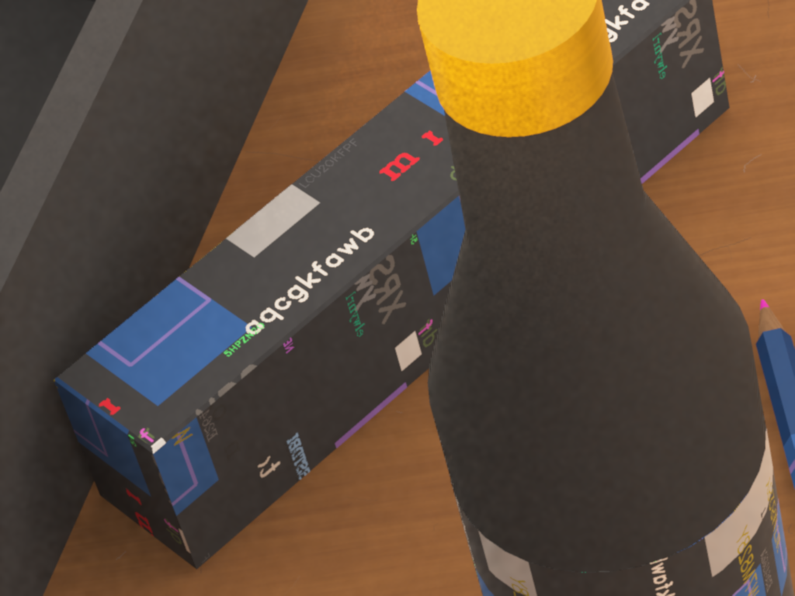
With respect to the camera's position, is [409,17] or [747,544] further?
[409,17]

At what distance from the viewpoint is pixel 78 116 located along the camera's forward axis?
0.79 metres

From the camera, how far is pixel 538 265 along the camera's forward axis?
0.58 meters

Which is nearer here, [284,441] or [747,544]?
[747,544]

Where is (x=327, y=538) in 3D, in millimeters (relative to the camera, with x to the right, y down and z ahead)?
(-16, 55, 787)

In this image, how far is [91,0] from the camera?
0.92 meters

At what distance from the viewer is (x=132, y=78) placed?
808 mm

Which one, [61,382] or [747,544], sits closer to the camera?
[747,544]

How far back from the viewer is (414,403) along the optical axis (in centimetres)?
81.0

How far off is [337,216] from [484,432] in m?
0.19

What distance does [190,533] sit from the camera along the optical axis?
779mm

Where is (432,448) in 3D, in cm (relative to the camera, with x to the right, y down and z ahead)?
(0.8, 3.5, 79.9)

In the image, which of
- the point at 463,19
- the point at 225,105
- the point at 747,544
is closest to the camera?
the point at 463,19

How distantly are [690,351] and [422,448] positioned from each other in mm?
206

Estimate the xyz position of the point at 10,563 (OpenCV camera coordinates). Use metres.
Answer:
(-0.088, 0.060, 0.773)

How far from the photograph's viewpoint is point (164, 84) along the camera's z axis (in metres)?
0.83

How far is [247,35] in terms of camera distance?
2.864ft

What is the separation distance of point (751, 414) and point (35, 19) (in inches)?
14.03

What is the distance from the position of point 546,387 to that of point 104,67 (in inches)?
9.16

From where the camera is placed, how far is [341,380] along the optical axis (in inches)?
31.21

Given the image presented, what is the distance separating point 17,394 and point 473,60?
0.812ft

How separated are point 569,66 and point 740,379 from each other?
0.09 m

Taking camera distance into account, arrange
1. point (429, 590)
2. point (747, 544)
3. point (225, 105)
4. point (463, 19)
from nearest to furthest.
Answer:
point (463, 19)
point (747, 544)
point (429, 590)
point (225, 105)
